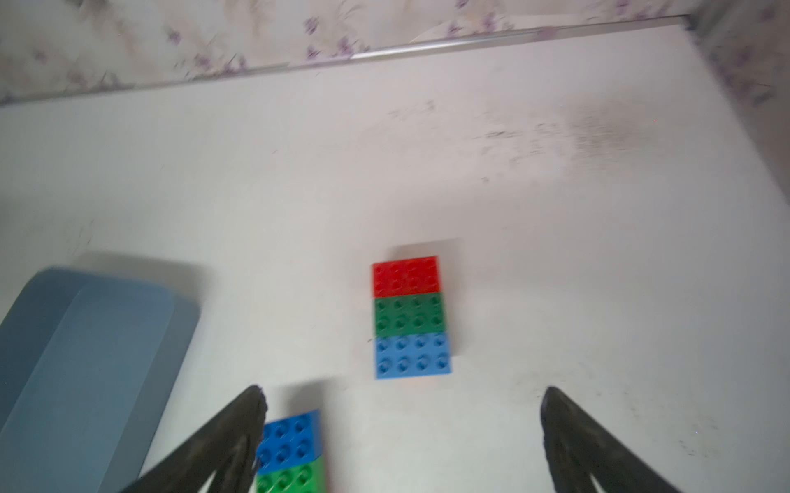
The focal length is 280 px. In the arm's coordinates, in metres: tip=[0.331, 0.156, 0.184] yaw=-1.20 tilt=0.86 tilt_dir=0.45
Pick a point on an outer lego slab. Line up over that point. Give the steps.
Outer lego slab: pixel (410, 319)
Spot straight below the gripper: (416, 380)
Offset right in the picture ≈ -0.002 m
Offset up in the picture ≈ 0.048 m
Picture right, in the arm's axes = (cos(yaw), sin(yaw)) = (cos(-1.20), sin(-1.20)) = (0.362, -0.932)
Picture up, in the arm's axes = (-sin(yaw), cos(yaw)) = (0.932, 0.362)
Move = offset right * picture right + offset up * picture up = -0.002 * (0.362, -0.932) + 0.048 * (0.932, 0.362) = (0.044, 0.019) m
New position = tip + move = (0.331, 0.156) + (0.044, 0.019) = (0.375, 0.175) m
Distance to move = sqrt(0.044^2 + 0.019^2) = 0.048 m
Lined up before the move (within 0.02 m)? 0.048 >= 0.02, so no
